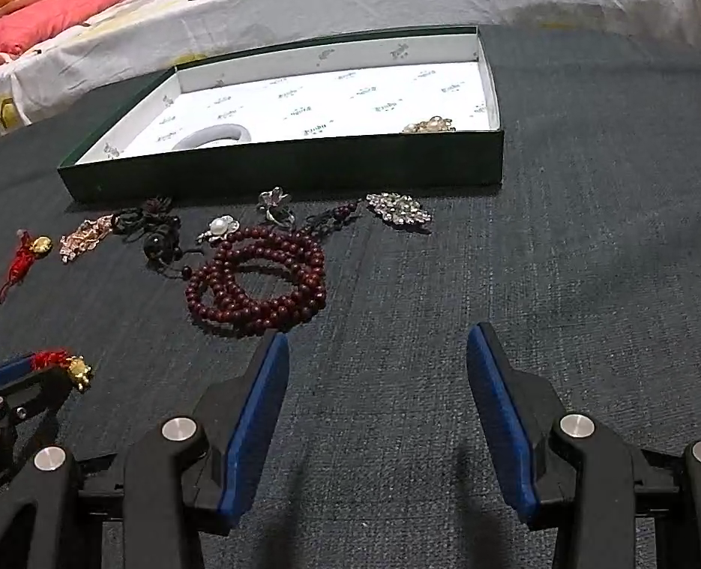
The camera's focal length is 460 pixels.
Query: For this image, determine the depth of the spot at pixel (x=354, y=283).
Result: 21.7 cm
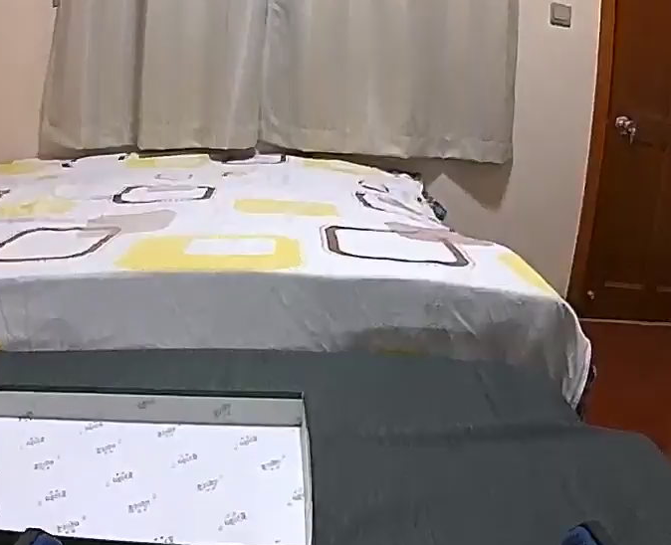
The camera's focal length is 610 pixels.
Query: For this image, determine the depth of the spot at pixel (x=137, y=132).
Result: 206.2 cm
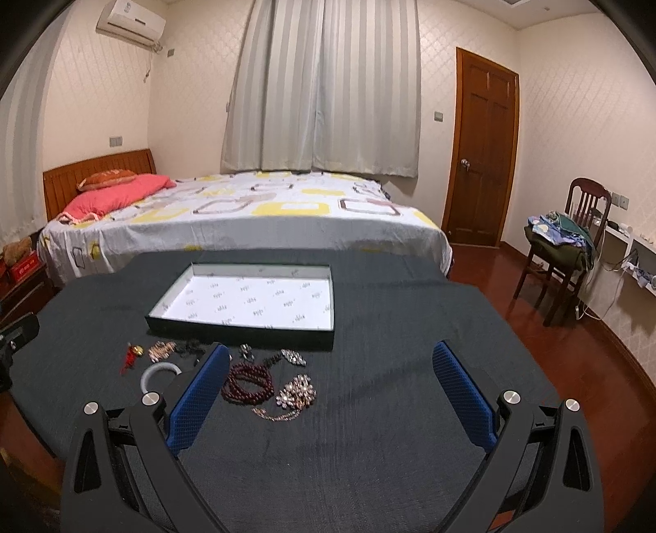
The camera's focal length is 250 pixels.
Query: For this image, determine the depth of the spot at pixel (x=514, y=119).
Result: 172.0 cm
